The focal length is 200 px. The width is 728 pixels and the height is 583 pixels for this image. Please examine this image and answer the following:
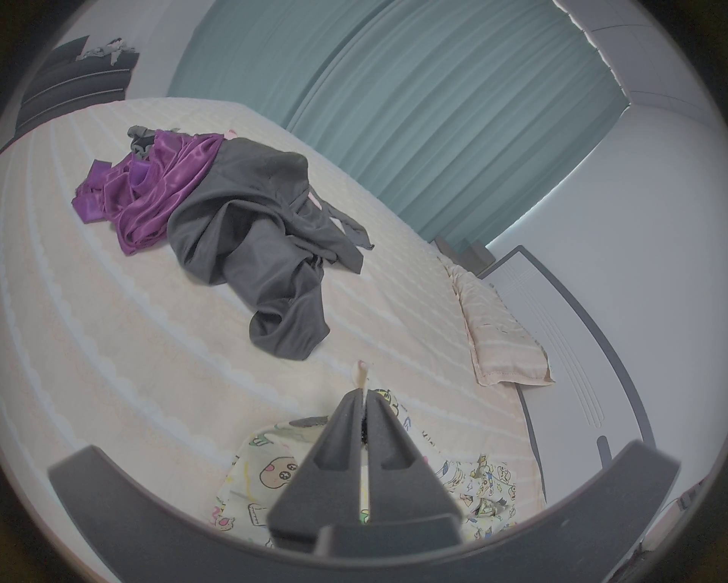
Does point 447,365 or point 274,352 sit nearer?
point 274,352

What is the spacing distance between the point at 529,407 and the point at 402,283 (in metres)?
0.768

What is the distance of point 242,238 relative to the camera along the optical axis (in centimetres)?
22.2

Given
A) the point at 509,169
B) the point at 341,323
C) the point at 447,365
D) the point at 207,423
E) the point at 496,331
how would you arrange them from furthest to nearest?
the point at 509,169 > the point at 496,331 > the point at 447,365 > the point at 341,323 > the point at 207,423

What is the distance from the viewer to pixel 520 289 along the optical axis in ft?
3.138

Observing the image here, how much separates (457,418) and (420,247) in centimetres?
80.2

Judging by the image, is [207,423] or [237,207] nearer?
[207,423]

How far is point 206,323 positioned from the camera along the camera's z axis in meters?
0.181

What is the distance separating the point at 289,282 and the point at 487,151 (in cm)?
156.6

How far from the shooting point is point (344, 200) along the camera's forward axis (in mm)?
685

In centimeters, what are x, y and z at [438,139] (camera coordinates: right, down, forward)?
(50.7, -100.4, 105.2)

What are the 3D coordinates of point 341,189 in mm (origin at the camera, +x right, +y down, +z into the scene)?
(-84, -417, 752)

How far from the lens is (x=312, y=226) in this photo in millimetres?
300

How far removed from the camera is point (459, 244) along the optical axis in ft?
4.985

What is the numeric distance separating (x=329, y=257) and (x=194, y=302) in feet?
0.741

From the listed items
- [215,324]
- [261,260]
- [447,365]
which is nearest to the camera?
[215,324]

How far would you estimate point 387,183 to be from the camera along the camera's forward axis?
1279mm

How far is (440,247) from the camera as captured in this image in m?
1.480

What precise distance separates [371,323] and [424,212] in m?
1.289

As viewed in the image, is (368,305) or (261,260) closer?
(261,260)

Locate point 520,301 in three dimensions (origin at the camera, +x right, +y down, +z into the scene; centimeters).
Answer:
(88.3, 5.2, 91.4)

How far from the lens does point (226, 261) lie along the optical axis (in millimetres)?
217

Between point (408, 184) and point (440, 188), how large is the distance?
233 millimetres
